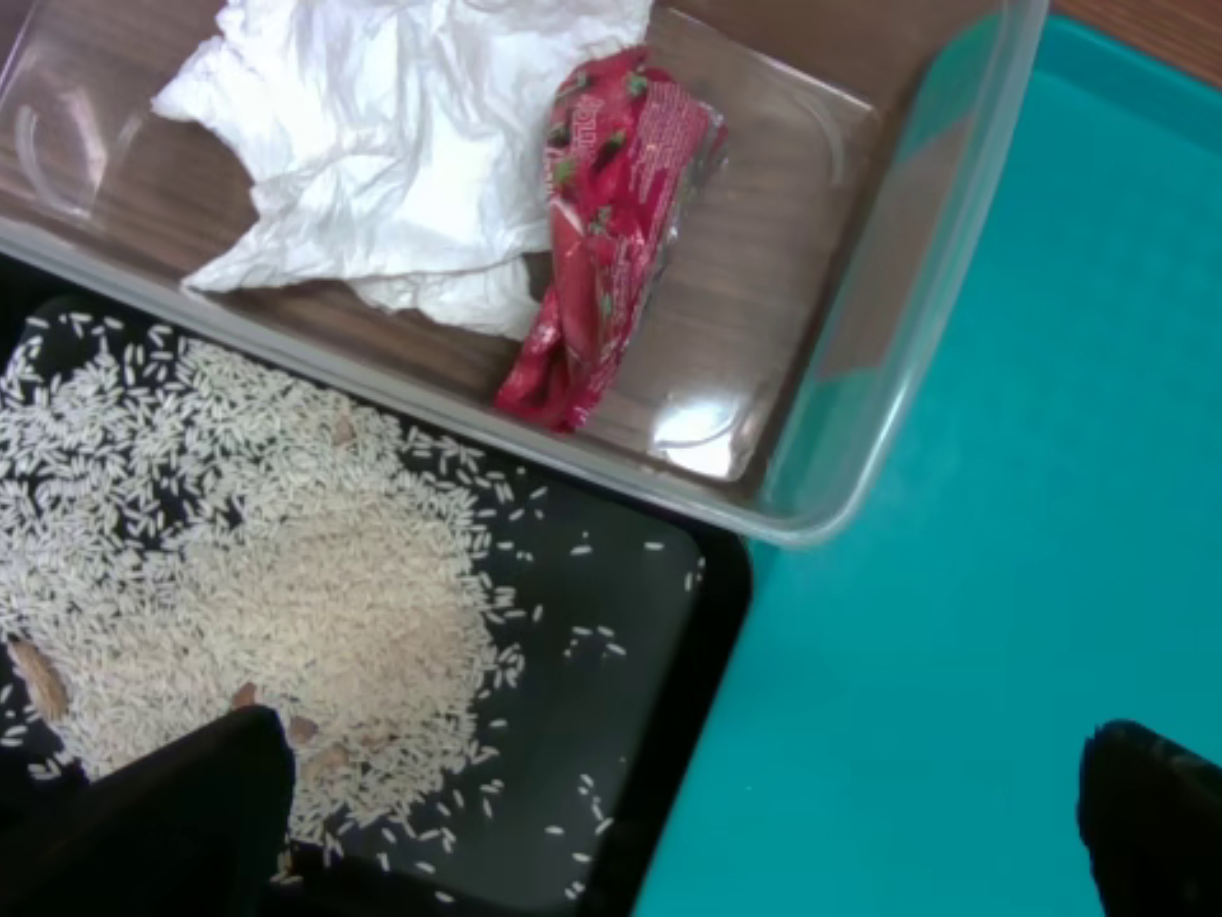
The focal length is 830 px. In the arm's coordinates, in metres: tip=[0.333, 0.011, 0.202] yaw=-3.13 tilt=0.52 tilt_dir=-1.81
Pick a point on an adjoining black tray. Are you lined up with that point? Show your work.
Adjoining black tray: pixel (604, 711)
Spot straight below the gripper: (609, 577)
Offset right in the picture ≈ -0.002 m
Offset up in the picture ≈ -0.049 m
Picture right, in the arm's axes = (cos(yaw), sin(yaw)) = (cos(-3.13), sin(-3.13)) = (-1.000, -0.012)
Picture up, in the arm's axes = (-sin(yaw), cos(yaw)) = (0.012, -1.000)
Move = offset right · picture right + offset up · picture up = -0.002 · (-1.000, -0.012) + (-0.049) · (0.012, -1.000) = (0.001, 0.049) m
New position = tip + move = (0.333, 0.011) + (0.001, 0.049) = (0.334, 0.060) m
Length of the move = √(0.001² + 0.049²) = 0.049 m
Lined up (within 0.02 m)? 0.049 ≥ 0.02, so no
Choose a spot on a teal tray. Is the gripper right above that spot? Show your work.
Teal tray: pixel (1172, 543)
Spot straight below the gripper: (609, 577)
Offset right in the picture ≈ 0.221 m
Offset up in the picture ≈ 0.012 m
Picture right, in the arm's axes = (cos(yaw), sin(yaw)) = (cos(-3.13), sin(-3.13)) = (-1.000, -0.012)
Picture up, in the arm's axes = (-sin(yaw), cos(yaw)) = (0.012, -1.000)
Move = offset right · picture right + offset up · picture up = 0.221 · (-1.000, -0.012) + 0.012 · (0.012, -1.000) = (-0.221, -0.015) m
New position = tip + move = (0.333, 0.011) + (-0.221, -0.015) = (0.112, -0.004) m
Length of the move = √((-0.221)² + (-0.015)²) = 0.222 m
Lined up (within 0.02 m)? 0.222 ≥ 0.02, so no
